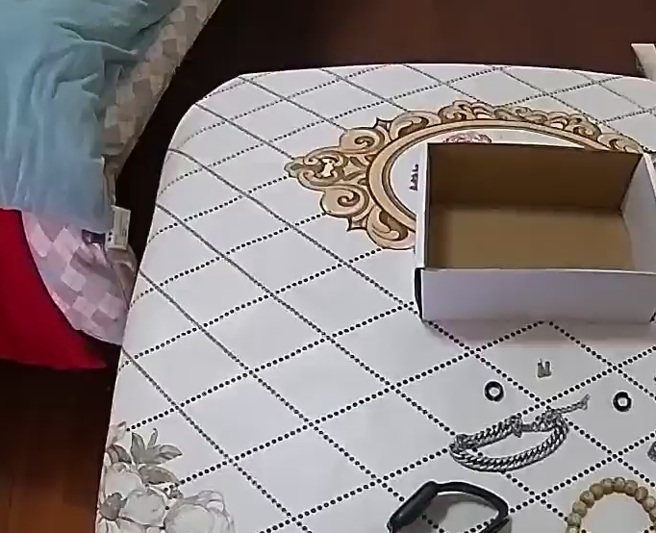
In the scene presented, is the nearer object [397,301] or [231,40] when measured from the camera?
[397,301]

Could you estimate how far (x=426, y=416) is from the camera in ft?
1.304

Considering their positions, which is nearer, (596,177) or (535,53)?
(596,177)

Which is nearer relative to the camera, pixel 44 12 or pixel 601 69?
pixel 44 12

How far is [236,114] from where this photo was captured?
0.617 metres

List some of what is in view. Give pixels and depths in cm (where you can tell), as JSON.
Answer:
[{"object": "black wristband", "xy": [449, 520], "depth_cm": 35.3}, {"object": "thick silver chain bracelet", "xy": [512, 444]}, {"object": "table", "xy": [264, 313], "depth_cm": 46.7}, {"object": "small metal clasp", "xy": [545, 368], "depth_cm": 40.3}]

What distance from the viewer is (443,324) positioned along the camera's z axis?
0.436 m

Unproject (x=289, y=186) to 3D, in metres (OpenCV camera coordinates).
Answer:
(-0.037, -0.074, 0.542)

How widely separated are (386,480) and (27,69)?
0.516 m

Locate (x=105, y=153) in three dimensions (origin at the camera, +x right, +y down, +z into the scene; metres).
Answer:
(-0.265, -0.141, 0.662)

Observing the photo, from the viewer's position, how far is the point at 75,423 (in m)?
0.963

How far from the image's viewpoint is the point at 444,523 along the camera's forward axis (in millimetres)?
353

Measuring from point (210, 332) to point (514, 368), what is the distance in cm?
23.7

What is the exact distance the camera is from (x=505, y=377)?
404 mm

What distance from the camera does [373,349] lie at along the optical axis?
1.424 feet

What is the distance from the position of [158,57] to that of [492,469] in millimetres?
667

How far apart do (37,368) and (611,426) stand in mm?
1023

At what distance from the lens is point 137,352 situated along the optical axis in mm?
468
